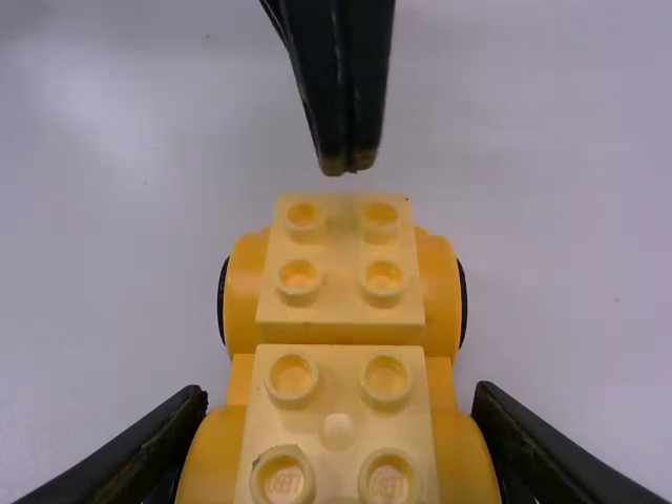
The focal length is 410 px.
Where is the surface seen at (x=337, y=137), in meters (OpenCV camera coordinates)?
(0.000, -0.019, 0.066)

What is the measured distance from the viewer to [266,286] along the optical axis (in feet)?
0.280

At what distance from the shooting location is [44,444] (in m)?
0.107

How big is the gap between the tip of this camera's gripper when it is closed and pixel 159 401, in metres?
0.054

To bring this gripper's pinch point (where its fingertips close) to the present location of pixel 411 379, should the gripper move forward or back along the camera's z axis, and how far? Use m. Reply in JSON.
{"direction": "back", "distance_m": 0.021}

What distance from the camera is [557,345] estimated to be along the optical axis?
12.0 cm

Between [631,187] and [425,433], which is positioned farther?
[631,187]

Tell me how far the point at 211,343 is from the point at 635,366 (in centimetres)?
12.3

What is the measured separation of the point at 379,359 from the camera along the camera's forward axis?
0.255 ft

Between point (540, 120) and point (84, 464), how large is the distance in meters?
0.205

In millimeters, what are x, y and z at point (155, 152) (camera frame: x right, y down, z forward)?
(-80, -46, 181)

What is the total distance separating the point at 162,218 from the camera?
156 mm

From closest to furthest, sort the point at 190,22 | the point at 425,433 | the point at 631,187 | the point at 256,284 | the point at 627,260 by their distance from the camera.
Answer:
the point at 425,433
the point at 256,284
the point at 627,260
the point at 631,187
the point at 190,22

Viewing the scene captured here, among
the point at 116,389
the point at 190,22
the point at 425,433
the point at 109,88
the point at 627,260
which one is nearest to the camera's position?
the point at 425,433

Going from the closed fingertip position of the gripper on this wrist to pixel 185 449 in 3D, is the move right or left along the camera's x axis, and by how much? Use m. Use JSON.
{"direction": "left", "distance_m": 0.031}

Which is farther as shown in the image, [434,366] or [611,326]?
[611,326]

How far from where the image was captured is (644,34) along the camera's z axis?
0.235 metres

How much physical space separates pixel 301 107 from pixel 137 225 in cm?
9.4

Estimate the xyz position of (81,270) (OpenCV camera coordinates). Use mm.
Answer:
(-89, 5, 142)

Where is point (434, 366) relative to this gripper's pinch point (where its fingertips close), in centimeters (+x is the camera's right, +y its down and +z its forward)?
(2.2, -0.9, 0.2)

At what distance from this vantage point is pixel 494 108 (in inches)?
7.62

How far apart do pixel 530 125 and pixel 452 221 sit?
73 millimetres

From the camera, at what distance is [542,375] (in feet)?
0.376

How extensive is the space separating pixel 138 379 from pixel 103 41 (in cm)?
22.8

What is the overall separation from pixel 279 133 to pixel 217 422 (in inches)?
5.36

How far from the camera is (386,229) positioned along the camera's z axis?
0.289ft
